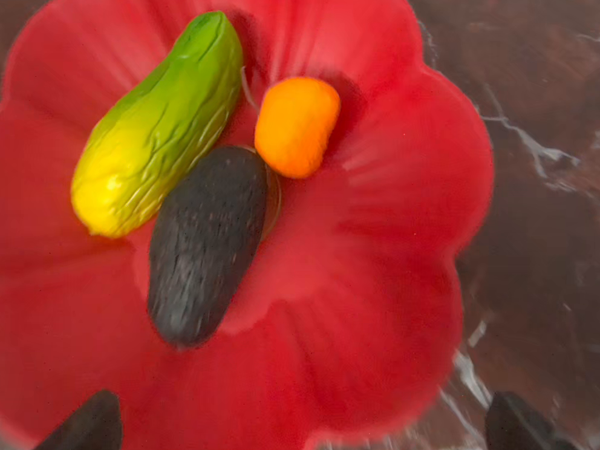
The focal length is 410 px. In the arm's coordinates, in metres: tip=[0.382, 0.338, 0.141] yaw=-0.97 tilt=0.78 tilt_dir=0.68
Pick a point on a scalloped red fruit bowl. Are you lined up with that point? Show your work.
Scalloped red fruit bowl: at (324, 360)
Spot straight below the gripper: (312, 361)
Offset right in the image ≈ 0.006 m
Offset up in the image ≈ 0.000 m
Image right, in the arm's axes = (cos(yaw), sin(yaw)) = (cos(-0.97), sin(-0.97)) = (0.565, -0.825)
Image up, in the arm's axes = (-sin(yaw), cos(yaw)) = (0.825, 0.565)
Move = offset right × image right + offset up × image up = 0.006 × (0.565, -0.825) + 0.000 × (0.825, 0.565) = (0.003, -0.005) m
Target = tip + move = (0.382, 0.338) + (0.003, -0.005) = (0.385, 0.333) m
Distance to move = √(0.003² + (-0.005)²) = 0.006 m
Lined up (within 0.02 m)? 0.006 < 0.02, so yes
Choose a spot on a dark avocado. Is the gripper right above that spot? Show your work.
Dark avocado: at (207, 229)
Spot straight below the gripper: (312, 361)
Offset right in the image ≈ -0.045 m
Offset up in the image ≈ 0.054 m
Image right, in the arm's axes = (cos(yaw), sin(yaw)) = (cos(-0.97), sin(-0.97)) = (0.565, -0.825)
Image up, in the arm's axes = (-sin(yaw), cos(yaw)) = (0.825, 0.565)
Move = offset right × image right + offset up × image up = -0.045 × (0.565, -0.825) + 0.054 × (0.825, 0.565) = (0.019, 0.068) m
Target = tip + move = (0.382, 0.338) + (0.019, 0.068) = (0.401, 0.406) m
Distance to move = √(0.019² + 0.068²) = 0.071 m
Lined up (within 0.02 m)? 0.071 ≥ 0.02, so no
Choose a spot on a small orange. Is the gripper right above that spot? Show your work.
Small orange: at (300, 103)
Spot straight below the gripper: (312, 361)
Offset right in the image ≈ -0.002 m
Offset up in the image ≈ 0.113 m
Image right, in the arm's axes = (cos(yaw), sin(yaw)) = (cos(-0.97), sin(-0.97)) = (0.565, -0.825)
Image up, in the arm's axes = (-sin(yaw), cos(yaw)) = (0.825, 0.565)
Move = offset right × image right + offset up × image up = -0.002 × (0.565, -0.825) + 0.113 × (0.825, 0.565) = (0.092, 0.065) m
Target = tip + move = (0.382, 0.338) + (0.092, 0.065) = (0.474, 0.403) m
Distance to move = √(0.092² + 0.065²) = 0.113 m
Lined up (within 0.02 m)? 0.113 ≥ 0.02, so no
